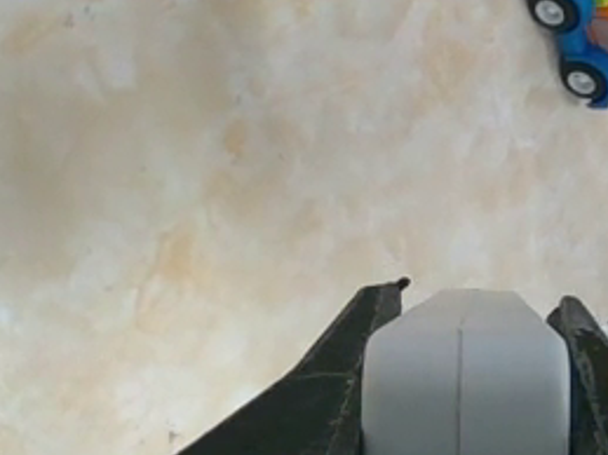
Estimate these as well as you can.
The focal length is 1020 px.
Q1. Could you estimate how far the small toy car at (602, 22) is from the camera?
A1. About 50 centimeters.

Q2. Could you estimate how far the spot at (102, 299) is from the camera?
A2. About 35 centimeters.

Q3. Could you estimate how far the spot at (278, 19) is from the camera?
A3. About 39 centimeters.

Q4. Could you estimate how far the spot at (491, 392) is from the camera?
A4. About 9 centimeters.

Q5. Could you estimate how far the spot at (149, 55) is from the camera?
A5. About 35 centimeters.

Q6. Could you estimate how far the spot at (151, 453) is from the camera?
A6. About 37 centimeters.

